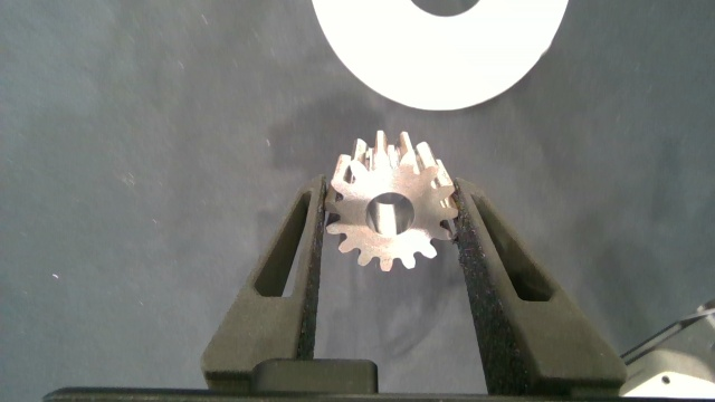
> Locate the white disc and estimate the distance from the camera (m).
(435, 56), 0.192 meters
> is the camera less than 0.1 meters away from pixel (249, 36)
(Y/N)
N
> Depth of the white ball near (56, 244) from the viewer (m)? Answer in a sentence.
I don't see any white ball in this image.
> Where in the image do you see a silvery planetary gear, and how far from the camera (in m)?
(389, 214), 0.125 meters
